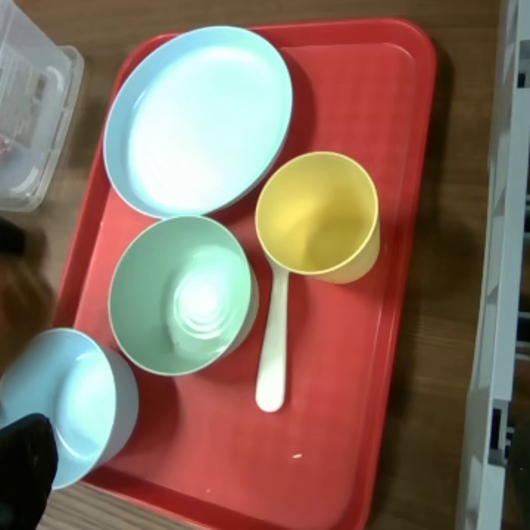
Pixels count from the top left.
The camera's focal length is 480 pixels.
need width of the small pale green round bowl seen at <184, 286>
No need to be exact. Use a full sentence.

Edge to edge, the small pale green round bowl seen at <184, 286> spans 115 millimeters.

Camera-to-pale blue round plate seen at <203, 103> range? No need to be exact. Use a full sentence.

Along the camera's viewing axis, the pale blue round plate seen at <203, 103> is 440 millimeters out.

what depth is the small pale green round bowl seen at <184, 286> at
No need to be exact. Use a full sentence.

The distance from the camera to the small pale green round bowl seen at <184, 286> is 389 millimeters.

